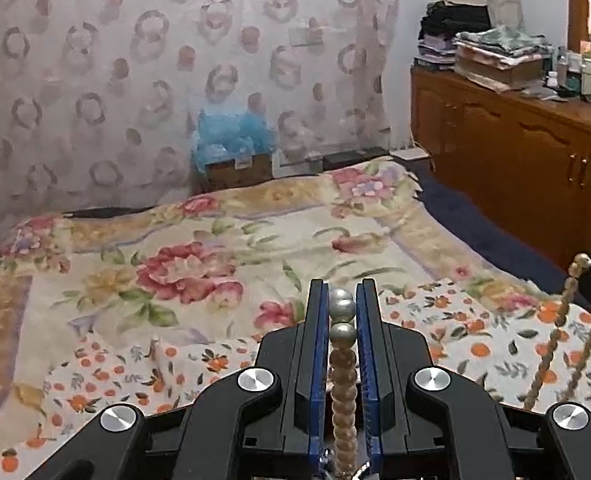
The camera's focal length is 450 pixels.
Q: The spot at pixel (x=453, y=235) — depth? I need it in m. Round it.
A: From the viewpoint of this photo, the spot at pixel (x=453, y=235) is 1.2 m away.
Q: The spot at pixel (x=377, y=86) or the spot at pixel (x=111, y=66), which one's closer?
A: Between the spot at pixel (x=111, y=66) and the spot at pixel (x=377, y=86), the one closer to the camera is the spot at pixel (x=111, y=66).
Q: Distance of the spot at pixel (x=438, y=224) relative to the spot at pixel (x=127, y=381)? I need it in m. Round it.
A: The spot at pixel (x=438, y=224) lies at a distance from the spot at pixel (x=127, y=381) of about 0.9 m.
